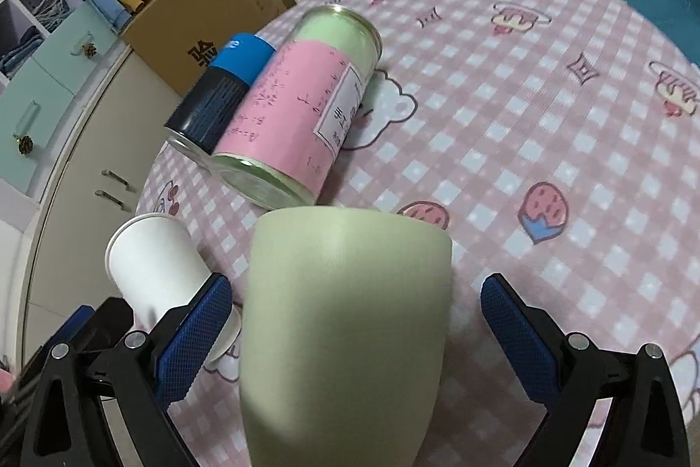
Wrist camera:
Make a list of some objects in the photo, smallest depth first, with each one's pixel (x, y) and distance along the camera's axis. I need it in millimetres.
1. pink can: [280, 146]; 149 mm
2. white paper cup: [153, 259]; 153 mm
3. black and blue can: [197, 124]; 212 mm

